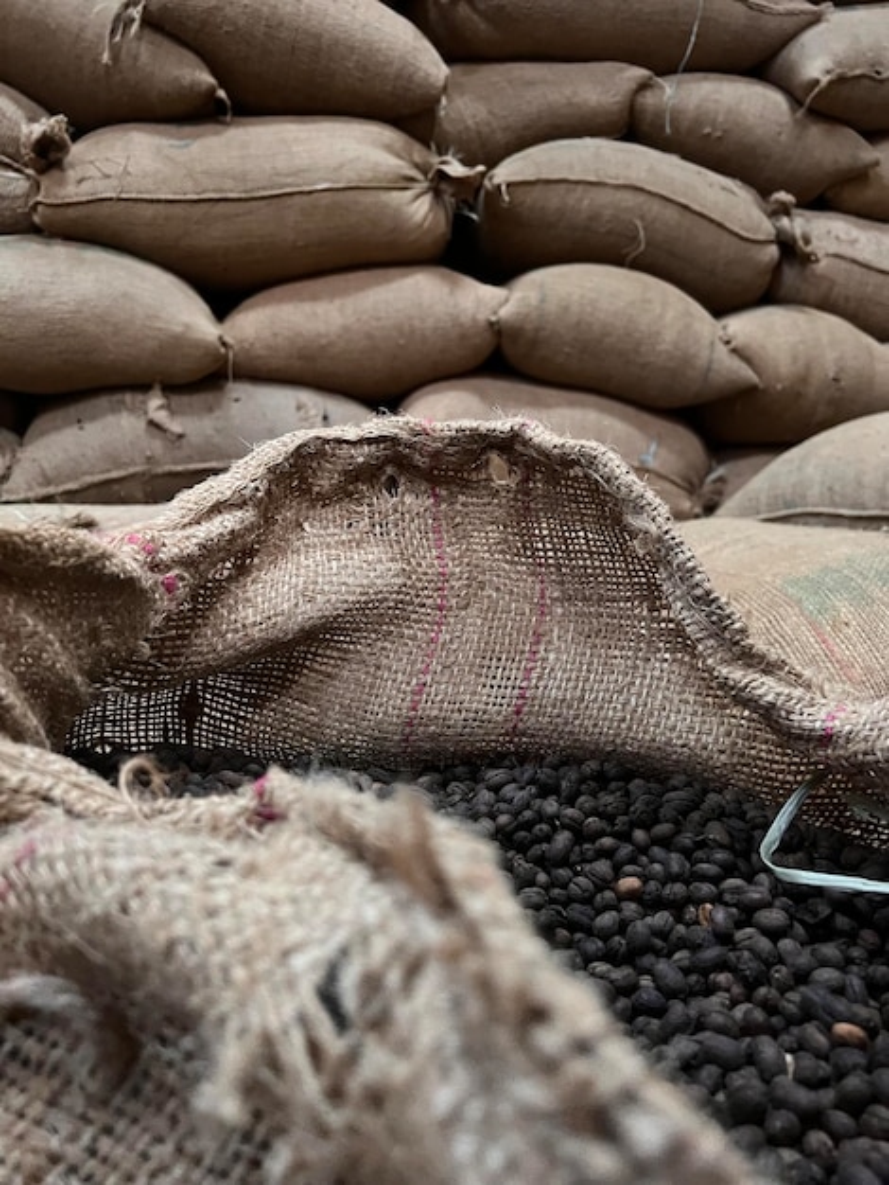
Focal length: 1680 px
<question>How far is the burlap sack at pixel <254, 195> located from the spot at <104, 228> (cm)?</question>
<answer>27 centimetres</answer>
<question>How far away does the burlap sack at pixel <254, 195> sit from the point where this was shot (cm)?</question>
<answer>303 centimetres</answer>
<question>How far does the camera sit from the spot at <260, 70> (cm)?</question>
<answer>307 centimetres</answer>
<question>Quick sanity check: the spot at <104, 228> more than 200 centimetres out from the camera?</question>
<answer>yes</answer>
